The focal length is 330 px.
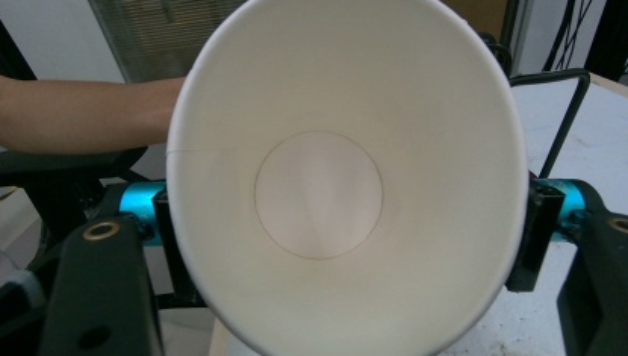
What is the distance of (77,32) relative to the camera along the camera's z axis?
1498 millimetres

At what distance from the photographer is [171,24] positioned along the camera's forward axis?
1486mm

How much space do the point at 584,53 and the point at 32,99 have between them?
1.62m

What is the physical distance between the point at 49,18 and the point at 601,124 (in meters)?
1.98

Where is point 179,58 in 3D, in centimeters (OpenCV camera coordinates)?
(-65.0, -57.7, 158.0)

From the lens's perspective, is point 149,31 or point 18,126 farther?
point 149,31

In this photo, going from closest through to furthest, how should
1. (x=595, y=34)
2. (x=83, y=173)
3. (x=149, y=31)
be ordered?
(x=83, y=173), (x=595, y=34), (x=149, y=31)

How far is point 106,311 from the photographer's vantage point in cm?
4.6

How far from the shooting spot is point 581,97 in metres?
0.23

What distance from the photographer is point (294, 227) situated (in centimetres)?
9.7

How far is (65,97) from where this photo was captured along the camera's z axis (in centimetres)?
31.9

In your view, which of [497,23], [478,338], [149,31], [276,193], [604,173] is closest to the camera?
[276,193]

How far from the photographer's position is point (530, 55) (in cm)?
148.5

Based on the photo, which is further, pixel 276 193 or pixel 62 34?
pixel 62 34

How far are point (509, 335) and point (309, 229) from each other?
0.18m

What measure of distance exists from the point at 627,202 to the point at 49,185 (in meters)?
0.68

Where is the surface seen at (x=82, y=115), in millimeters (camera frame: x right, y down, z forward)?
(-223, -60, 315)

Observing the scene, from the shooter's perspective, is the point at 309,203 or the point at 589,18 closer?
the point at 309,203

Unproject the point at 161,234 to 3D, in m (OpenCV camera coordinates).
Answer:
(-0.034, 0.013, 0.073)

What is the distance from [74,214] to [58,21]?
144.0 cm

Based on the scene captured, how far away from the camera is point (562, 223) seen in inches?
2.66

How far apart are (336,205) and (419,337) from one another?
0.04 m

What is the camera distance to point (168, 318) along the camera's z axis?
1.348 ft
